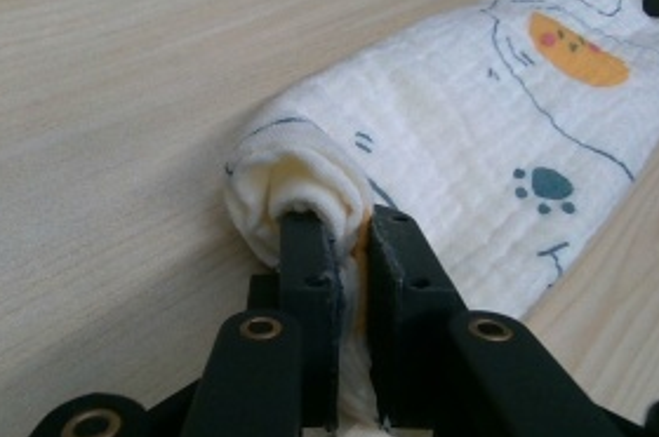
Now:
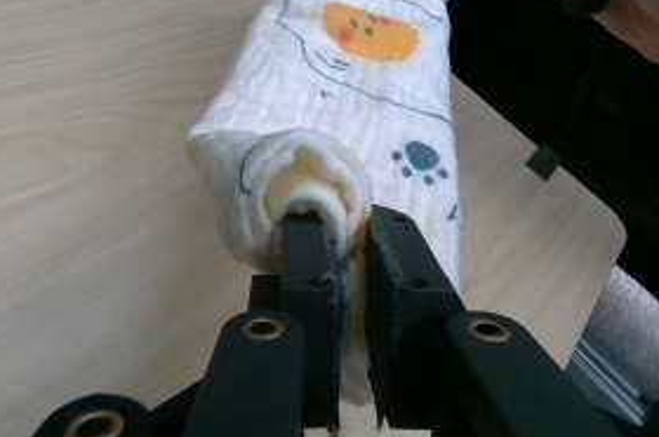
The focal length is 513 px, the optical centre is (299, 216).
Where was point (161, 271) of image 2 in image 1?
[225, 155]
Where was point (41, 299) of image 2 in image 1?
[6, 185]
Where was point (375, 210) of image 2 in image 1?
moved
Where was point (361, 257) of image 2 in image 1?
moved
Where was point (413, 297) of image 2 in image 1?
on the gripper
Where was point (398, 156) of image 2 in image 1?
moved
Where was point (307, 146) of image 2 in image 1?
moved
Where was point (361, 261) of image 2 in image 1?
moved
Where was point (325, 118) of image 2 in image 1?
moved
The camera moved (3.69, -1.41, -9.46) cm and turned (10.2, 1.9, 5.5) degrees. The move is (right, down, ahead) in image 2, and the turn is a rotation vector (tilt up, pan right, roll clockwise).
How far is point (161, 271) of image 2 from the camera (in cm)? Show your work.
Same point in image 1: (225, 155)
Lens distortion: small
With the camera's turn undone = (225, 155) rotated by (-10.2, -1.9, -5.5) degrees = (207, 255)
Disparity in x = 207 - 161 = 46 px
Pixels from centre = 207 - 299 = -92 px
Depth = (focal length * move right - pixels from centre * move ahead) / disparity = (513 * 3.69 - (-92) * (-9.46)) / 46 = (1892.97 - 870.32) / 46 = 1022.65 / 46 = 22.2 cm
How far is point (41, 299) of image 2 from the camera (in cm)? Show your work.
Same point in image 1: (6, 185)
Lens distortion: small
With the camera's turn undone = (6, 185) rotated by (-10.2, -1.9, -5.5) degrees = (-17, 307)
Disparity in x = -17 - 41 = -58 px
Pixels from centre = -17 - 299 = -316 px
Depth = (focal length * move right - pixels from centre * move ahead) / disparity = (513 * 3.69 - (-316) * (-9.46)) / (-58) = (1892.97 - 2989.36) / (-58) = -1096.39 / (-58) = 18.9 cm
